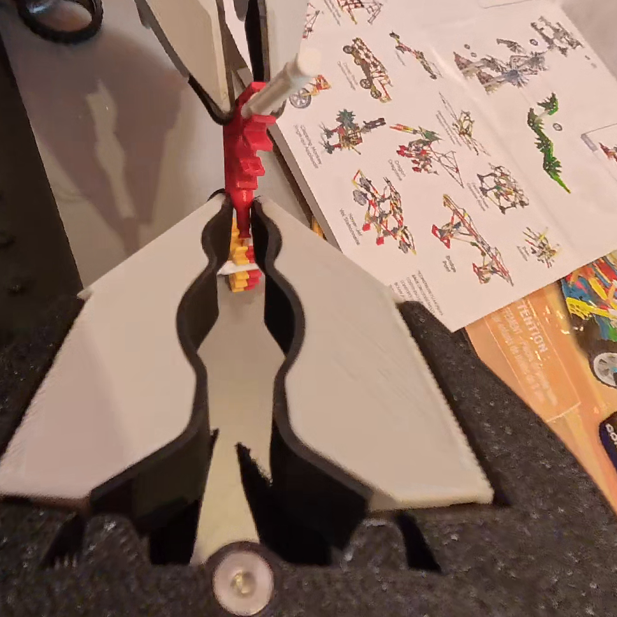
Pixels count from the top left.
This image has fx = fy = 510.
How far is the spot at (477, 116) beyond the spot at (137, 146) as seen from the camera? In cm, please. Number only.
8.0
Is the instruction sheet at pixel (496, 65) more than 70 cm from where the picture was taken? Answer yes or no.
No
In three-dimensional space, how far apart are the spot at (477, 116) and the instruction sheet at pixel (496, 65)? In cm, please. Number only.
5.2
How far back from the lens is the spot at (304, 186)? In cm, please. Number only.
27.1
